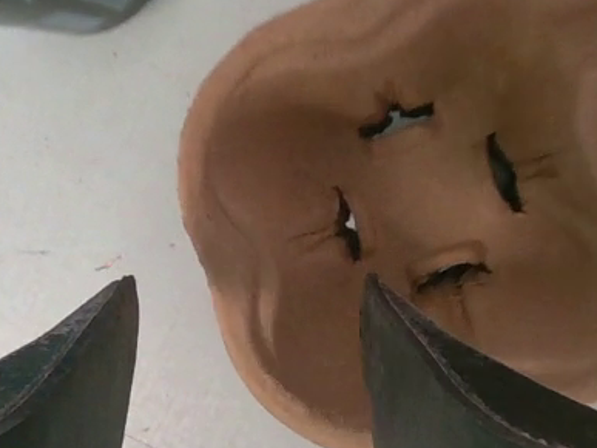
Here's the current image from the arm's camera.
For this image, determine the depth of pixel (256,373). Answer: Roughly 0.158 meters.
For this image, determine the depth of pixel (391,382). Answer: Roughly 0.118 meters.
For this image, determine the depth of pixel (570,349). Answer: Roughly 0.155 meters.
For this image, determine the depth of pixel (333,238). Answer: Roughly 0.179 meters.
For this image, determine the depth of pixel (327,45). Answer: Roughly 0.153 meters.
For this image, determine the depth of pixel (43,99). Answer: Roughly 0.244 meters.
